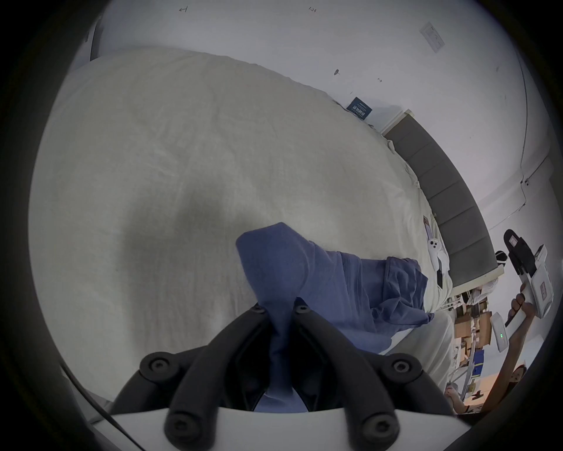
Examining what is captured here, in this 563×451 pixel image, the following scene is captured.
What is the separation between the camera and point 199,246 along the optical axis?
0.502ft

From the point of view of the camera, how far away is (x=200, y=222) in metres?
0.163

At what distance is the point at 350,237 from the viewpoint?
10.81 inches

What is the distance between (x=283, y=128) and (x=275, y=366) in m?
0.381

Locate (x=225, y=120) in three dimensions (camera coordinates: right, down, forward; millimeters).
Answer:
(-99, -185, 244)

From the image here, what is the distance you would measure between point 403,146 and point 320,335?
124.9cm

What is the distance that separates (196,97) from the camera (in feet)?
0.778

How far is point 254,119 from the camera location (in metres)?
0.285

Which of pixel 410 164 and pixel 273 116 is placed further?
pixel 410 164

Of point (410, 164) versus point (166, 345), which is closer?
point (166, 345)

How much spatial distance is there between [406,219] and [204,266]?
583 mm

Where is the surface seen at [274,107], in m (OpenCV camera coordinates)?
(-0.020, -0.295, 0.347)

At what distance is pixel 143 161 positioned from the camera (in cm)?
15.0

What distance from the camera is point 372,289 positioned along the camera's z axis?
0.233 metres

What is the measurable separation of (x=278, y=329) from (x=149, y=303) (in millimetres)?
119

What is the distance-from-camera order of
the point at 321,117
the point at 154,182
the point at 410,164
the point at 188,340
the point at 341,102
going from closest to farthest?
1. the point at 188,340
2. the point at 154,182
3. the point at 321,117
4. the point at 410,164
5. the point at 341,102

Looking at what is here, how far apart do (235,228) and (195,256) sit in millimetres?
53

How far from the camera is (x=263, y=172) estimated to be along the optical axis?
0.235m

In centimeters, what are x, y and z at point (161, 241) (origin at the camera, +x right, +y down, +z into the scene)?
(-11.8, 1.5, 13.5)

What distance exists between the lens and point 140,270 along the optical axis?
11.4 cm

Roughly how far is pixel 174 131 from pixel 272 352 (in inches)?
11.22

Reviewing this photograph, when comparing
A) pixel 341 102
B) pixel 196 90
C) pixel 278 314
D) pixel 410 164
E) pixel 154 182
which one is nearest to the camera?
pixel 278 314
